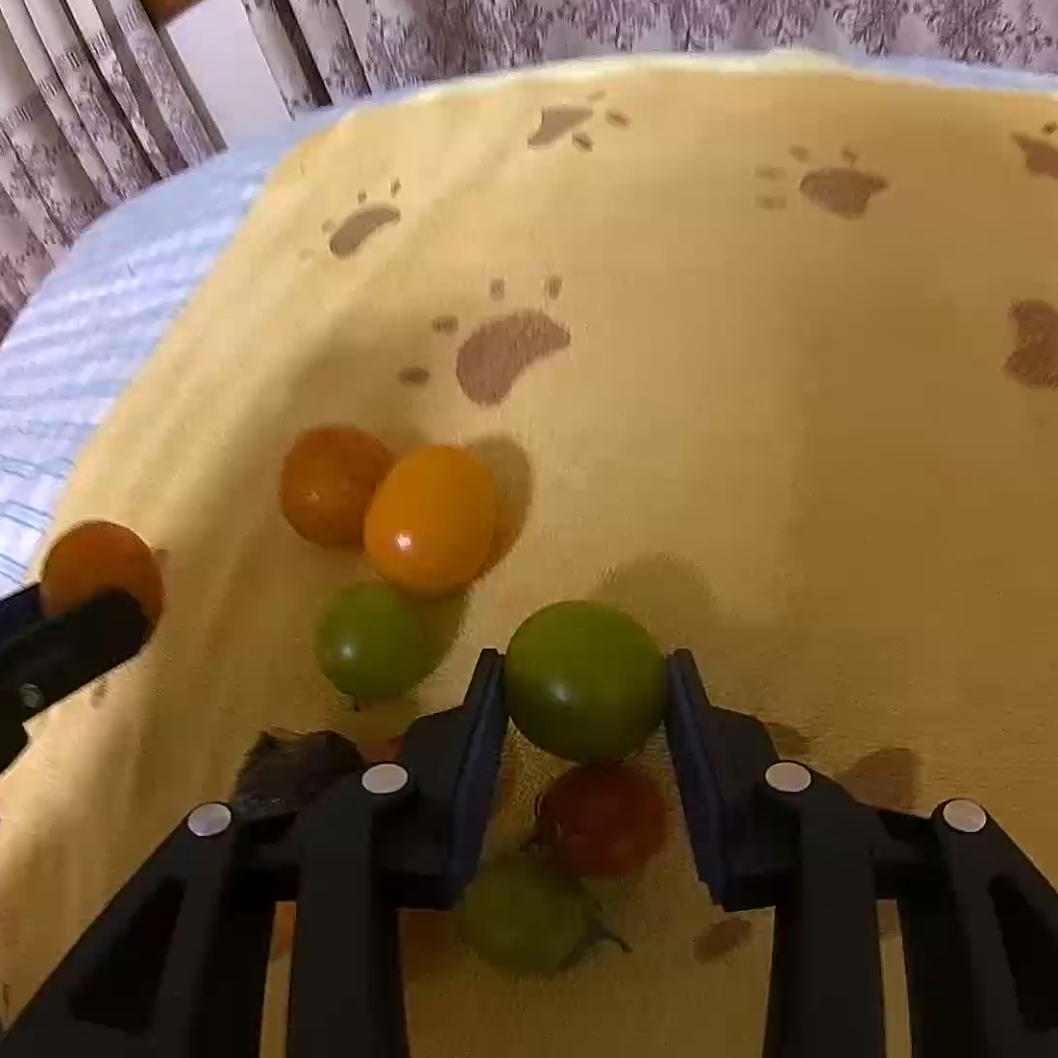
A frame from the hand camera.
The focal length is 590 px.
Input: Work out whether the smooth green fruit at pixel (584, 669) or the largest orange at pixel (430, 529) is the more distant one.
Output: largest orange
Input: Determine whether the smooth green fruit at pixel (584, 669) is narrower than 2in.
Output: Yes.
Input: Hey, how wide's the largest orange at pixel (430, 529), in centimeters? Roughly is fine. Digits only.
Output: 3
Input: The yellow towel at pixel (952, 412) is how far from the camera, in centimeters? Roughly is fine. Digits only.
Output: 14
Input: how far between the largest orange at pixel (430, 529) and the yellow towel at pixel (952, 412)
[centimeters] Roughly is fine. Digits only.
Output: 15
